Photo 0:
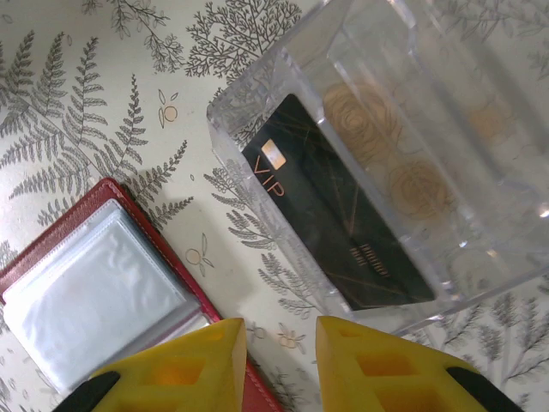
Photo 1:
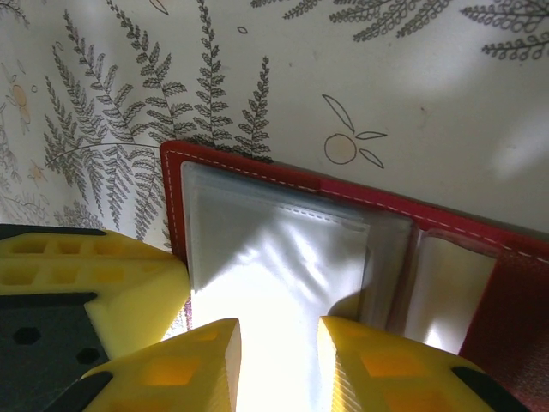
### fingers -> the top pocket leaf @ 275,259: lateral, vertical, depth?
left by 0.1 inches / up by 0.6 inches / forward by 0.6 inches

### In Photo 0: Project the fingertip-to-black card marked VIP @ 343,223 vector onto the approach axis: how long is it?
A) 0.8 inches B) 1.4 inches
B

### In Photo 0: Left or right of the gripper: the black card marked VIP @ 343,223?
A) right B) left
A

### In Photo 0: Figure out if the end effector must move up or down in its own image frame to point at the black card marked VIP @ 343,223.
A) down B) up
B

